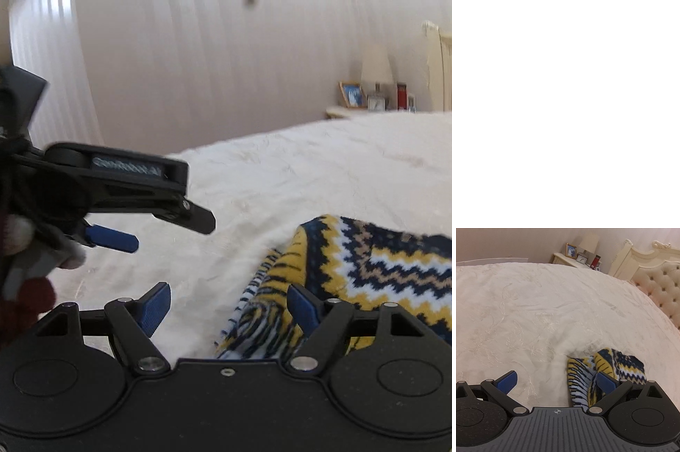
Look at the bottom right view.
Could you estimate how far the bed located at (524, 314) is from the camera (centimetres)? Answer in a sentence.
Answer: The distance between the lens and the bed located at (524, 314) is 26.1 centimetres.
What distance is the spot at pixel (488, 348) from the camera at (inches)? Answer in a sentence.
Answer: In camera coordinates, the spot at pixel (488, 348) has a depth of 7.3 inches.
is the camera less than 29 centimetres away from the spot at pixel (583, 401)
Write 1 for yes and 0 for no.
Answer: 1
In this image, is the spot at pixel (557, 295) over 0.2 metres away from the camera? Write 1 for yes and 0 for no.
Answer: 1
